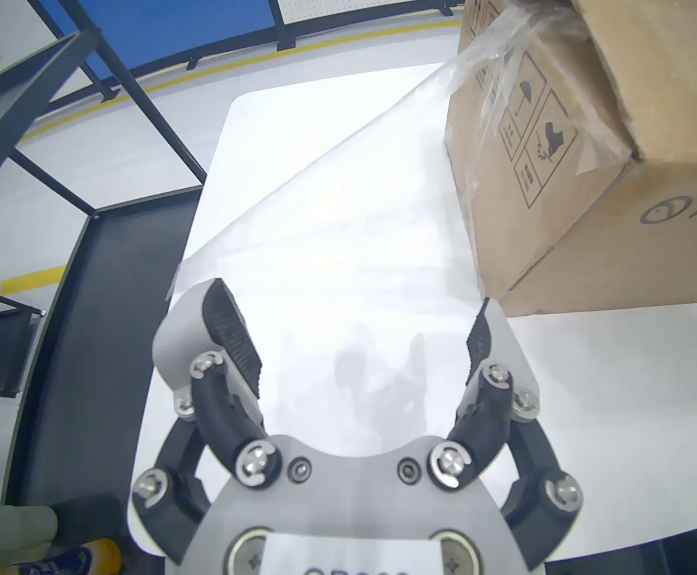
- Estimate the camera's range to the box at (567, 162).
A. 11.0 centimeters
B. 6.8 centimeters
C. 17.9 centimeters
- A. 11.0 centimeters
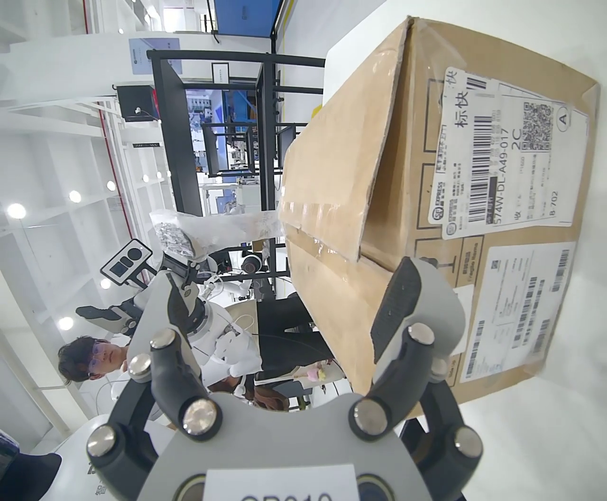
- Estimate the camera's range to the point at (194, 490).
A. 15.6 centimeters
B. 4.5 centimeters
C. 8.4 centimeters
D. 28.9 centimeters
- B. 4.5 centimeters
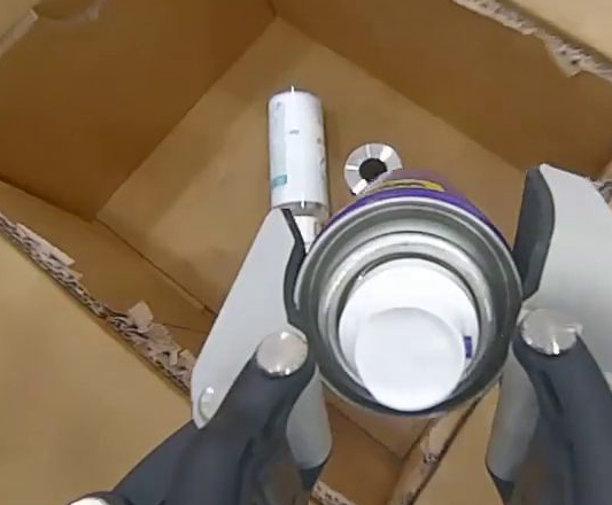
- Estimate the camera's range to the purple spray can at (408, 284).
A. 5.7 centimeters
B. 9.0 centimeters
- B. 9.0 centimeters
